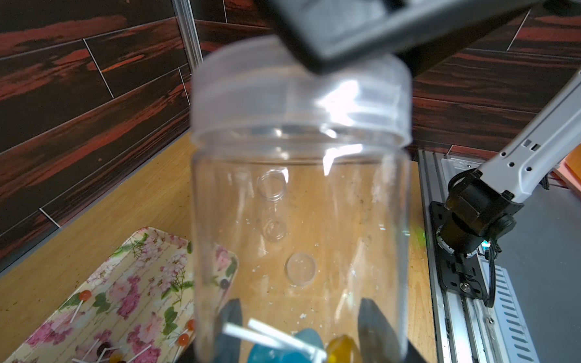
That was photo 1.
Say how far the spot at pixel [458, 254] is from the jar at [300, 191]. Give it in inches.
Around 19 in
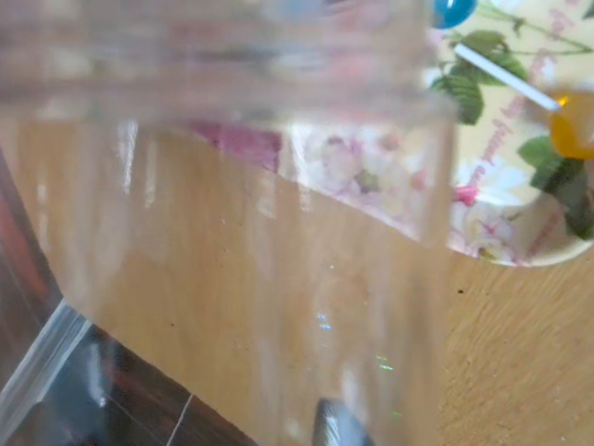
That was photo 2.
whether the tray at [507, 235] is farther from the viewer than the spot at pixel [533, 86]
Yes
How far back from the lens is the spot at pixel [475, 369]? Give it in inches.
Around 10 in
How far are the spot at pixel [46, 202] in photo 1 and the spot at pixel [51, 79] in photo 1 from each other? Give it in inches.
Around 8 in
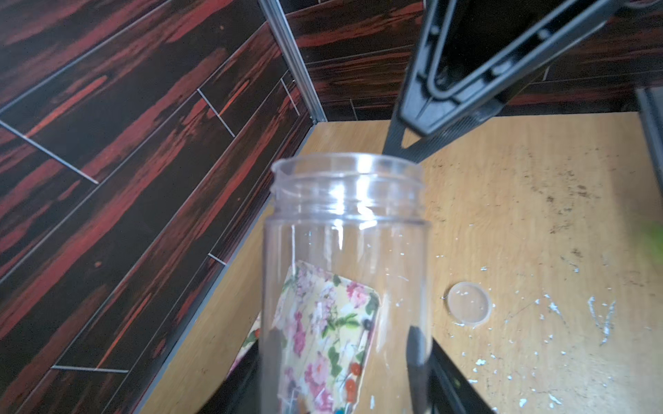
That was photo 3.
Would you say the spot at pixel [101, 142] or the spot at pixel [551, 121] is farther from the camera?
The spot at pixel [551, 121]
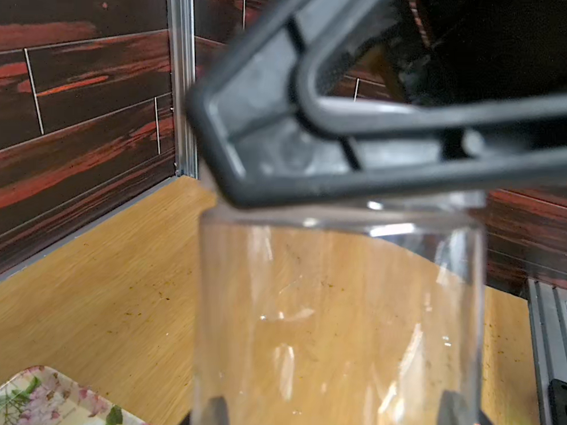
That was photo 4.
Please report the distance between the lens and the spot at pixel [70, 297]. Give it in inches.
Around 21 in
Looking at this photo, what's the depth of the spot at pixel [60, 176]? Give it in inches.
Around 24 in
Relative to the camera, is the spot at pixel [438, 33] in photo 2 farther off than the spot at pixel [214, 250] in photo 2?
Yes
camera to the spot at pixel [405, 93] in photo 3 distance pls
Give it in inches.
Around 3 in
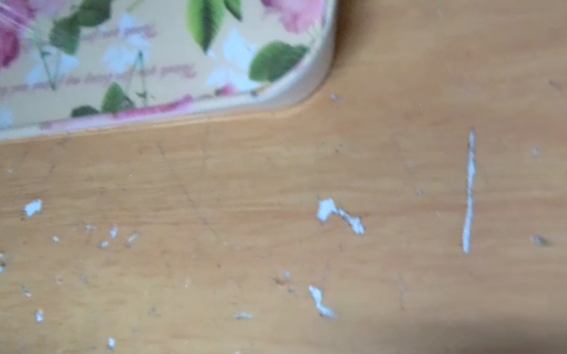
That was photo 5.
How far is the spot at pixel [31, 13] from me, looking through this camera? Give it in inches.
Around 9 in
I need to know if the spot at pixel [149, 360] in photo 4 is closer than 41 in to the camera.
Yes
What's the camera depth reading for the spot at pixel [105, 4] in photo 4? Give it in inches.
Around 23 in
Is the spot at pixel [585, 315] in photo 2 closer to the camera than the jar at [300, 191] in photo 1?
No
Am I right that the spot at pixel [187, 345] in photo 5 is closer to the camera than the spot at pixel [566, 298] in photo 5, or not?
No
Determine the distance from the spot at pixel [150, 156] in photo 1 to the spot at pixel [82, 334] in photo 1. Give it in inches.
Around 17 in
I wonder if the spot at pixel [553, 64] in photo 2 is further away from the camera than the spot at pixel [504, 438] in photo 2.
No
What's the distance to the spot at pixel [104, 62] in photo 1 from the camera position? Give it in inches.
Around 19 in
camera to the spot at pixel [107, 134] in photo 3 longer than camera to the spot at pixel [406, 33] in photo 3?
No
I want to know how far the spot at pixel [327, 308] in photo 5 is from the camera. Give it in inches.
Around 5 in
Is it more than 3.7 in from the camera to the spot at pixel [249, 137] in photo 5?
Yes
